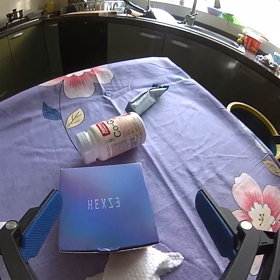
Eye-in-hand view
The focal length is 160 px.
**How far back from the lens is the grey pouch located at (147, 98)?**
27.8 centimetres

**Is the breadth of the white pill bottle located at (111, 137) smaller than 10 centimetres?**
yes

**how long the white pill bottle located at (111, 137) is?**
8.6 centimetres

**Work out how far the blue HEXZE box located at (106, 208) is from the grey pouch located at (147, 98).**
21.4 centimetres

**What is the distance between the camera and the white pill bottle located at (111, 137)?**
18.5 centimetres

